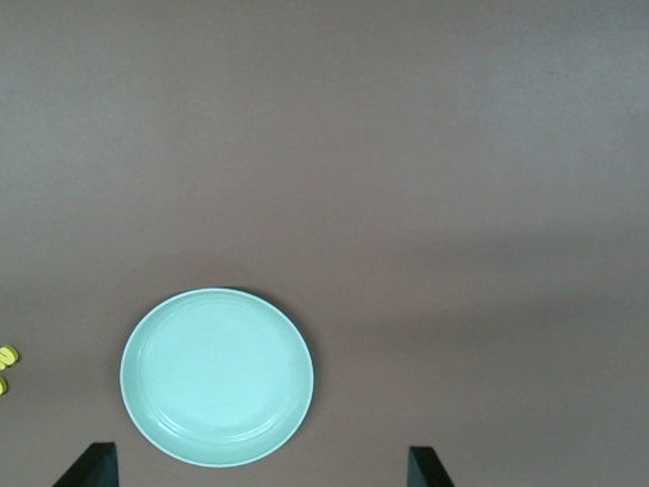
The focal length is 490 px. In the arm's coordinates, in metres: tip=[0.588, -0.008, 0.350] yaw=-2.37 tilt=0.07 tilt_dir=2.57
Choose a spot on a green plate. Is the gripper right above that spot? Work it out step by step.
Green plate: pixel (218, 375)
Spot straight below the gripper: (279, 271)
Error right in the picture ≈ -0.069 m
Error up in the picture ≈ -0.113 m
Picture right, in the arm's axes = (cos(yaw), sin(yaw)) = (cos(-2.37), sin(-2.37)) = (-0.717, -0.697)
Picture up, in the arm's axes = (-sin(yaw), cos(yaw)) = (0.697, -0.717)
Move = error right × picture right + error up × picture up = -0.069 × (-0.717, -0.697) + (-0.113) × (0.697, -0.717) = (-0.029, 0.129) m
Target = tip + move = (0.588, -0.008) + (-0.029, 0.129) = (0.559, 0.121) m
Distance to move = √((-0.029)² + 0.129²) = 0.132 m
Lined up (within 0.02 m)? 0.132 ≥ 0.02, so no
